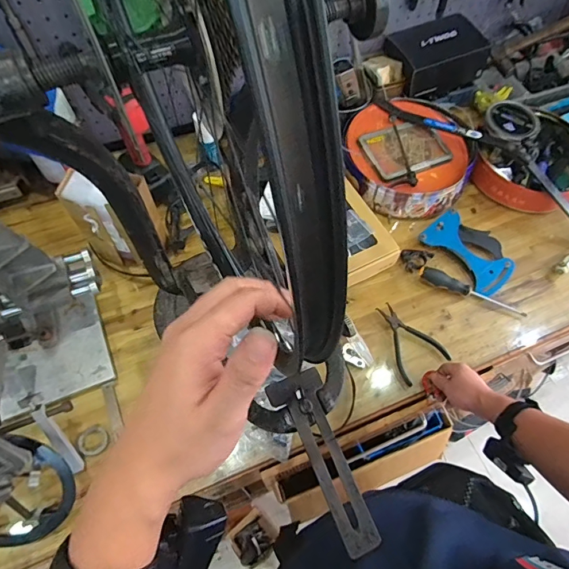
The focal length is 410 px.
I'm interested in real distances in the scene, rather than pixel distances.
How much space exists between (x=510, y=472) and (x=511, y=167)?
71.1cm

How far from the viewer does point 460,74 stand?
103.7 cm

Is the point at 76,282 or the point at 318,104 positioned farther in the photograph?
the point at 76,282

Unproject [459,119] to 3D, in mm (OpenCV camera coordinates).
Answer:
(419, -392, 981)

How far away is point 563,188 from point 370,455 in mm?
787

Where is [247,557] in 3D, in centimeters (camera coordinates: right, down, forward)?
(-10.5, 80.2, 118.8)

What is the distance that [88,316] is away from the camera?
0.794 metres

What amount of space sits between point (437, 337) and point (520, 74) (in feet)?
2.665

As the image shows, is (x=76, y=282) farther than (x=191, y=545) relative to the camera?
Yes

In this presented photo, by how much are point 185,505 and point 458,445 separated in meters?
1.291

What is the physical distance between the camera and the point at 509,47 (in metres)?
1.062

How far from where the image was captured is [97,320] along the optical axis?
79.7cm

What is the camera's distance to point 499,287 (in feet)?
2.741

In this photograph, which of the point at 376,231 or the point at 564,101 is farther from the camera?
the point at 564,101

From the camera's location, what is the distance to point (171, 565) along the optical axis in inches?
10.15

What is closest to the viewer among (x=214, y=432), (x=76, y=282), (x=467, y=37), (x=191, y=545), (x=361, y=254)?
(x=214, y=432)

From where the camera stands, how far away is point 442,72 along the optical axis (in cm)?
101.6

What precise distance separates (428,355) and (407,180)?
14.35 inches

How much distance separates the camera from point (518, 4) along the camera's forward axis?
1049 mm

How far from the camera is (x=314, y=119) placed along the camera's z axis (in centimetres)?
14.1

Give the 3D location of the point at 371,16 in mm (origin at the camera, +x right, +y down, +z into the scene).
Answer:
(81, -243, 385)

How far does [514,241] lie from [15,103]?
35.86 inches

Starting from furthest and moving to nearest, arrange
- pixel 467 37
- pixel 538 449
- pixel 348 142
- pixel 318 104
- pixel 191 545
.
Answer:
pixel 467 37
pixel 348 142
pixel 538 449
pixel 191 545
pixel 318 104
